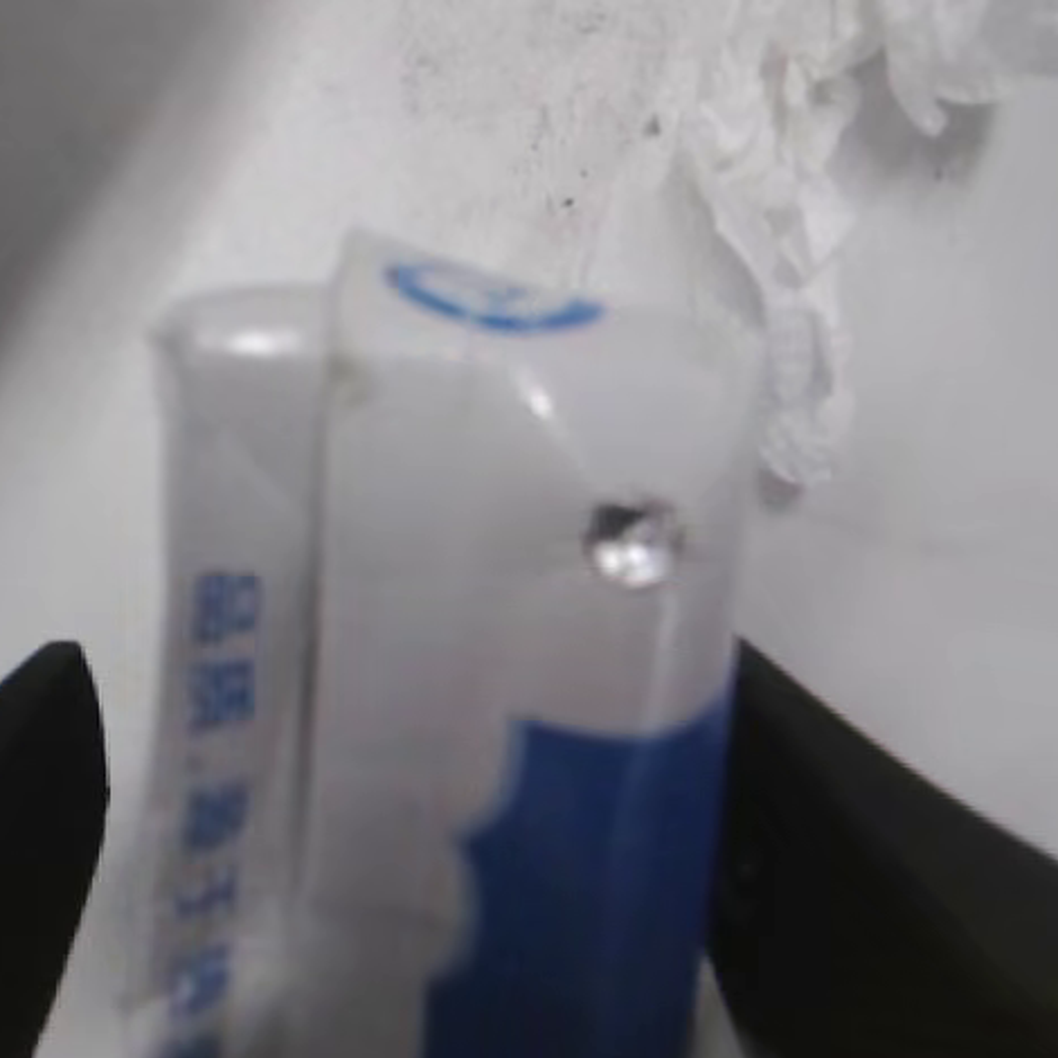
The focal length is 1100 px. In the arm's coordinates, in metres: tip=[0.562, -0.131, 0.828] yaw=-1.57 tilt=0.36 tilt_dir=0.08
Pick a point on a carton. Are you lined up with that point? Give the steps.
Carton: at (467, 743)
Spot straight below the gripper: (392, 730)
Offset right in the image ≈ 0.005 m
Offset up in the image ≈ 0.016 m
Image right, in the arm's axes = (cos(yaw), sin(yaw)) = (cos(-1.57), sin(-1.57)) = (0.001, -1.000)
Image up, in the arm's axes = (-sin(yaw), cos(yaw)) = (1.000, 0.001)
Move = offset right × image right + offset up × image up = 0.005 × (0.001, -1.000) + 0.016 × (1.000, 0.001) = (0.016, -0.005) m
New position = tip + move = (0.562, -0.131) + (0.016, -0.005) = (0.578, -0.136) m
Distance to move = √(0.016² + (-0.005)²) = 0.017 m
Lined up (within 0.02 m)? 0.017 < 0.02, so yes
